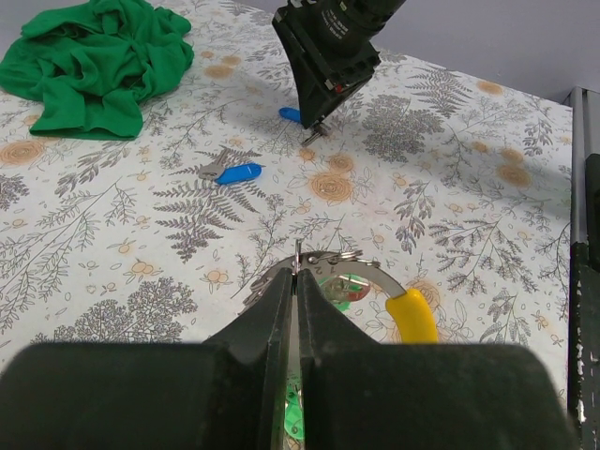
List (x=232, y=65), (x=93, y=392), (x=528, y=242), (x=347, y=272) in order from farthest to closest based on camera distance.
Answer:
(x=232, y=65)
(x=528, y=242)
(x=347, y=272)
(x=93, y=392)

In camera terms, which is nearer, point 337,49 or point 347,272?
point 347,272

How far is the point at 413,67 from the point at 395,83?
0.073 meters

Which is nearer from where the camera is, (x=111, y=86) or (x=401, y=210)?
(x=401, y=210)

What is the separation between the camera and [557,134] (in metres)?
0.487

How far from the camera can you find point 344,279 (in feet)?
0.498

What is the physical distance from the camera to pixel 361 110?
1.567 feet

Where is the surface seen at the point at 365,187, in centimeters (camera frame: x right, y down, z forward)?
(6.5, -4.3, 37.8)

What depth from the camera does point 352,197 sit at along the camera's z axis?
36.7cm

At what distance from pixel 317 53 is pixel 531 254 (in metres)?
0.275

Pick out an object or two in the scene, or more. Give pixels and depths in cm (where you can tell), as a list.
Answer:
- green key (349,292): 15.5 cm
- keyring (370,267)
- yellow key (411,315): 15.9 cm

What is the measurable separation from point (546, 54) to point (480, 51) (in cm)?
9.8

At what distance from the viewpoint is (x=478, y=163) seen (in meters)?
0.426

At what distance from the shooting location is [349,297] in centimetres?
15.6

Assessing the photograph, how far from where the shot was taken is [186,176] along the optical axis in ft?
1.187

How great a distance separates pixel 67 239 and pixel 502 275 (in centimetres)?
37.3

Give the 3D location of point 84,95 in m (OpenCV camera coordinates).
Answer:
(-0.245, -0.152, 0.407)

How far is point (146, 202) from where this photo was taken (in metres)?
0.334
